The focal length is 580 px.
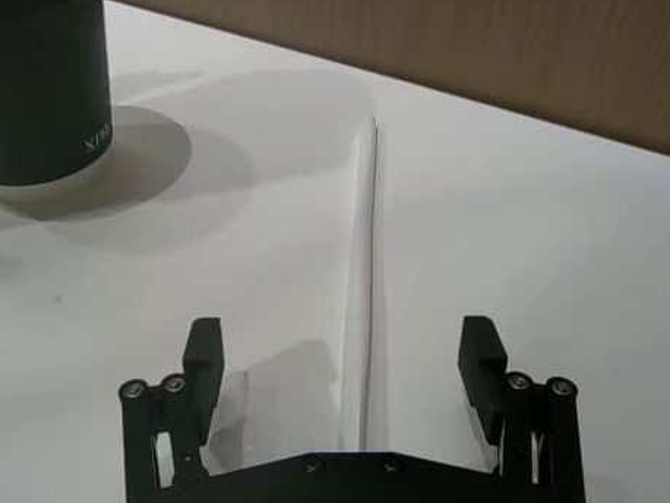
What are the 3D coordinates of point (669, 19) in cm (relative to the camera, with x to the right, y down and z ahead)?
(15.0, -10.4, 26.0)

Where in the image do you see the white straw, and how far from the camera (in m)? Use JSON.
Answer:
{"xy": [363, 246], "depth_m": 0.246}

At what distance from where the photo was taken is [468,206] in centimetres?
26.6

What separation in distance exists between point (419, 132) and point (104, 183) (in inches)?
6.25

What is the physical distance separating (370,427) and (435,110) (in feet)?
0.603

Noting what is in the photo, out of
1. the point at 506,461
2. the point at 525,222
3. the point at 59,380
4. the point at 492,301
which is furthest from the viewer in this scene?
the point at 525,222

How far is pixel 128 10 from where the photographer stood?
14.69 inches

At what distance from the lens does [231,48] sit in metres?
0.349

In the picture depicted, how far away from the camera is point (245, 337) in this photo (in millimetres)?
215

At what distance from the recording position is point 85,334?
20.9cm

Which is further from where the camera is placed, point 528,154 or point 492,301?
point 528,154

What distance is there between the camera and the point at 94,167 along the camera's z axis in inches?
9.89

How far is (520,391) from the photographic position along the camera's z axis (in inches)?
6.02

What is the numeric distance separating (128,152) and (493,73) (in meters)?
0.198

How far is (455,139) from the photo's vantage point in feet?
0.973

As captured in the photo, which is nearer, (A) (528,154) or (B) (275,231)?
(B) (275,231)

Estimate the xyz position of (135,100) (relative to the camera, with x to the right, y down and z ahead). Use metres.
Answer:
(-0.109, -0.083, 0.304)

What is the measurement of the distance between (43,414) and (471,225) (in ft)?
0.604
